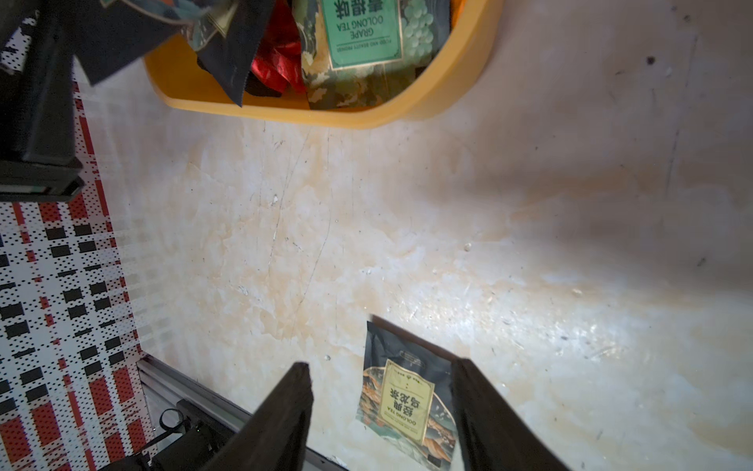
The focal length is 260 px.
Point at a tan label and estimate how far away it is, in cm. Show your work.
Position in the image: (407, 392)
Edge pixels: (380, 397), (431, 407)
Span in the image = √((431 - 380)² + (407 - 397)²) = 52 px
Actual span ≈ 4.1 cm
Distance = focal length · actual span / span in the image = 260 · 4.1 / 52 = 20.5 cm
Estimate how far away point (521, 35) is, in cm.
12.9
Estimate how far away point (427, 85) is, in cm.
9.2
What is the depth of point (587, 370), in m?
0.136
